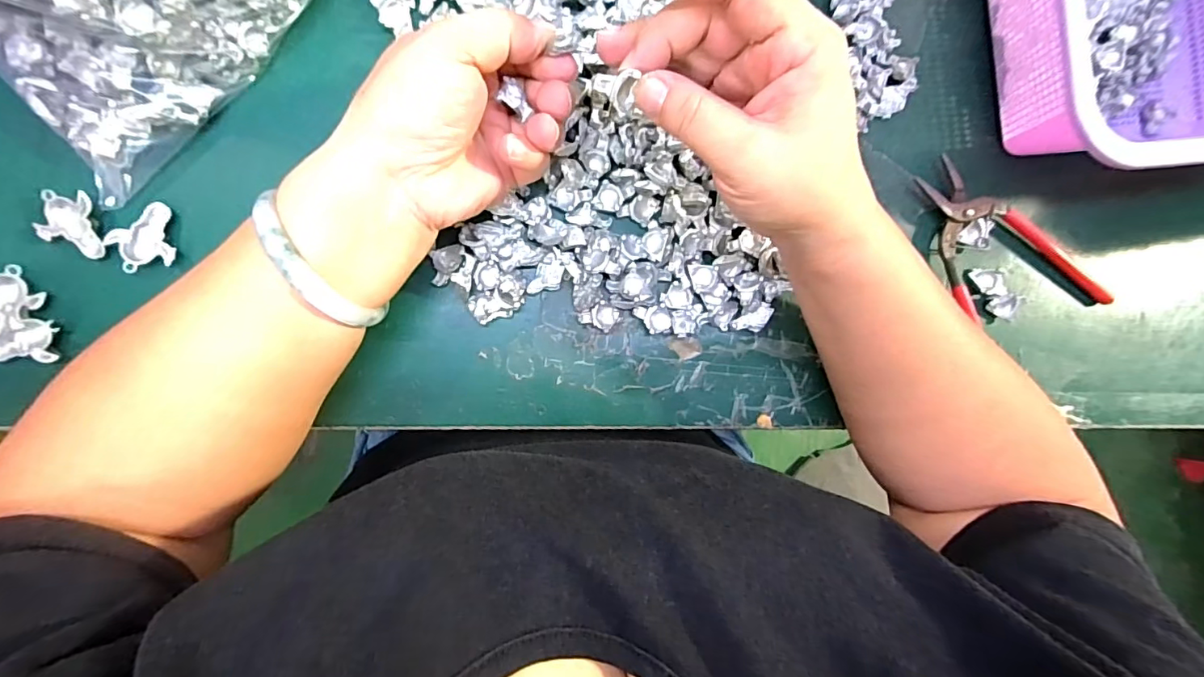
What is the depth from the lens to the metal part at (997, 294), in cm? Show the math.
Edges: (985, 269), (1009, 321)
Real size across the view ≈ 3.6 cm
Apparent size = √((1009 − 985)² + (321 − 269)²) = 57 px
Focal length ≈ 510 px
Depth = focal length × real size ÷ apparent size = 510 × 3.6 ÷ 57 = 32.2 cm
